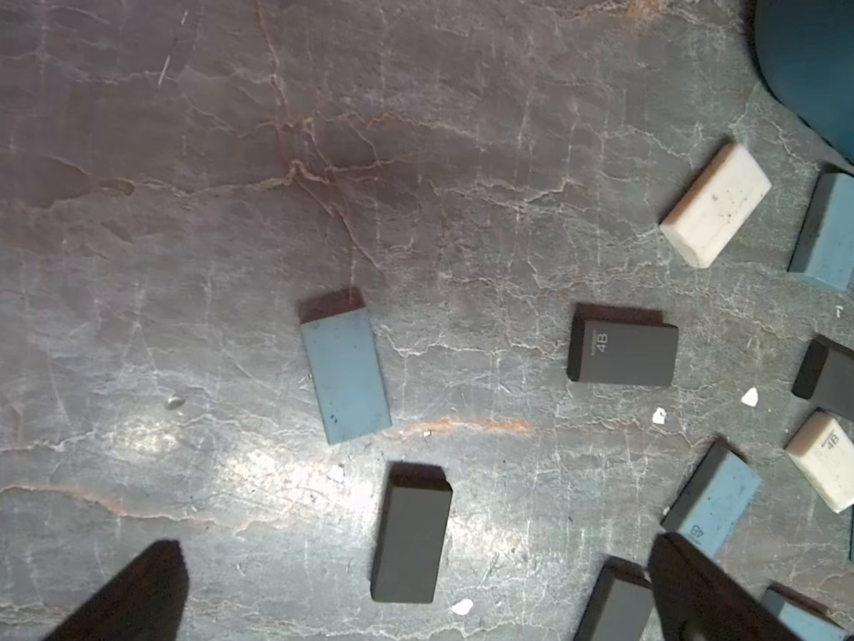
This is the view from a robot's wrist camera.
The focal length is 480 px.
**Where should a robot be, right or left of the dark eraser at (617, 613), to pull it away from the side edge of the picture it's nearest?
a) right b) left**
b

**Of the left or right border of the picture, which does the dark eraser at (617, 613) sit nearer to?
a) left b) right**
b

